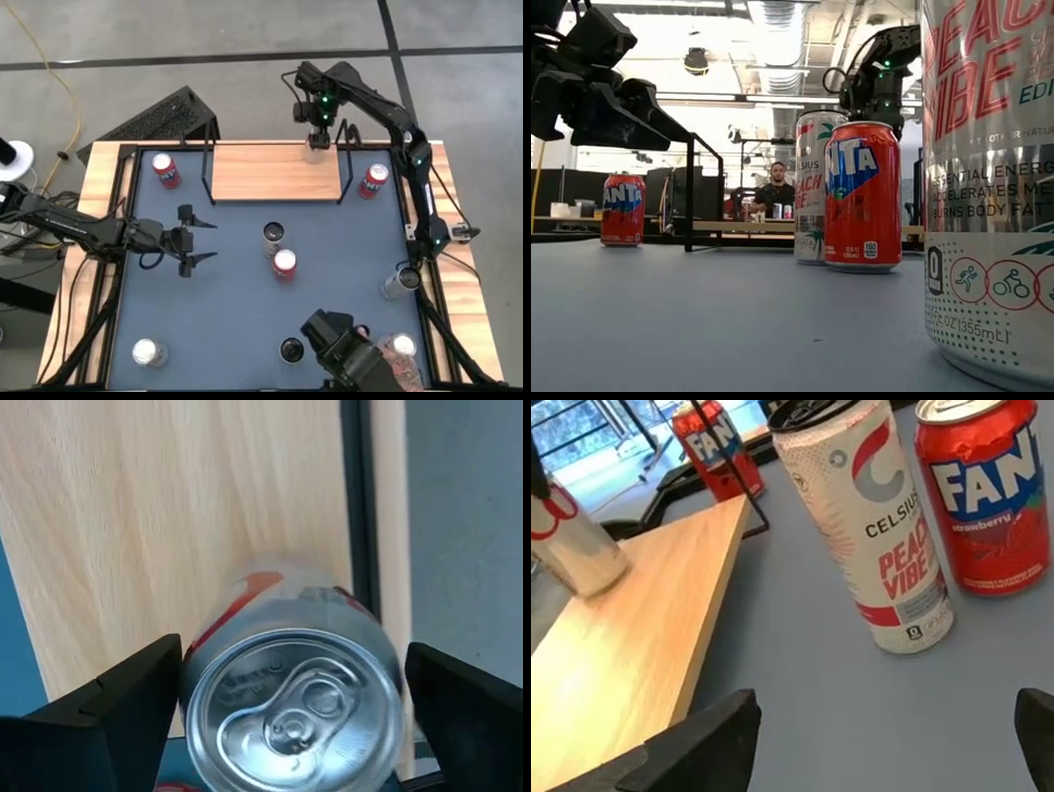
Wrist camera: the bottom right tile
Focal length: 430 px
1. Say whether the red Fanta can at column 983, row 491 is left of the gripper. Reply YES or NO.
NO
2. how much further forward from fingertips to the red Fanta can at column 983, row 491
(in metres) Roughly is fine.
0.16
